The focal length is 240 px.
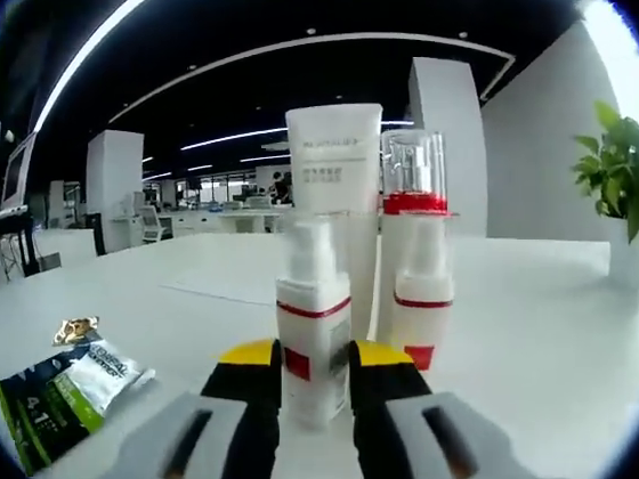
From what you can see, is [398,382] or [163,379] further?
[163,379]

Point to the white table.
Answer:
(544,343)

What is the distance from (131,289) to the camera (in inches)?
11.74

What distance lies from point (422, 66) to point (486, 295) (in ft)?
8.869

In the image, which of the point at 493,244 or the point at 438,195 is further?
the point at 493,244

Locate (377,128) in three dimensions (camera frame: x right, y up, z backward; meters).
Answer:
(0.035, 0.066, -0.129)

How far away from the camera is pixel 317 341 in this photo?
94 mm

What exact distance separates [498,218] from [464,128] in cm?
138.3

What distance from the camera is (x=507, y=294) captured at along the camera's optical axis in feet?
0.868

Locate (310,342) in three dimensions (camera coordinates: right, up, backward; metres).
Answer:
(-0.003, -0.044, -0.095)

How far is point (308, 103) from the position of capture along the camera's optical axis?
141.74 inches

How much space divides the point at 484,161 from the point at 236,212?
2.867 m

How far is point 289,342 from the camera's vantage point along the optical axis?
100 mm

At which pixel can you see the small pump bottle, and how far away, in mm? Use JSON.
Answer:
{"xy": [312, 330], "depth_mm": 94}

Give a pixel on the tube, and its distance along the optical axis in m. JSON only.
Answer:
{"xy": [332, 201], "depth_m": 0.132}

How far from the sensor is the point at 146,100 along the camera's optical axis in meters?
2.605

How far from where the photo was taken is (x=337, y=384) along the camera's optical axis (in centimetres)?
10.6

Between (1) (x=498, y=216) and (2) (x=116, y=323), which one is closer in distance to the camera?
(2) (x=116, y=323)

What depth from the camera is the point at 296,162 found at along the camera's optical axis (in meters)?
0.138

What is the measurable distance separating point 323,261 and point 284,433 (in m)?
0.104
